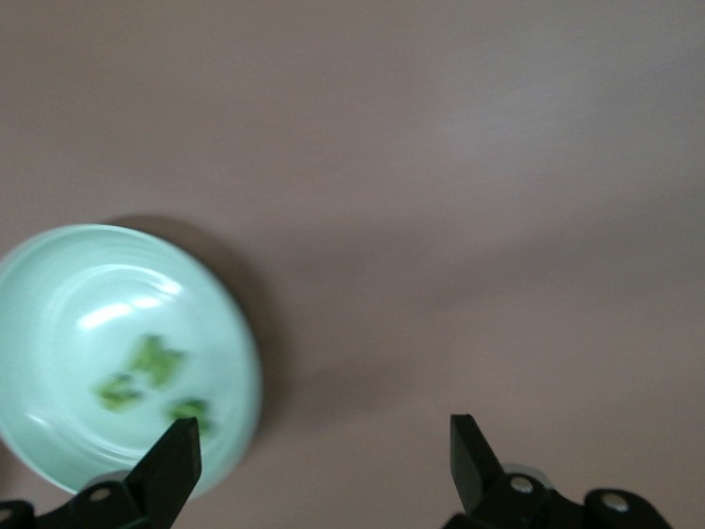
Operator: Along the gripper's pointing direction, how far is the fingertip plane from the green plate at (45, 259)?
(A) 3 centimeters (B) 6 centimeters (C) 13 centimeters (D) 2 centimeters
Robot: C
Operator: You're trying to reach the green plate at (45, 259). Move left or right?
(A) left (B) right
Robot: A
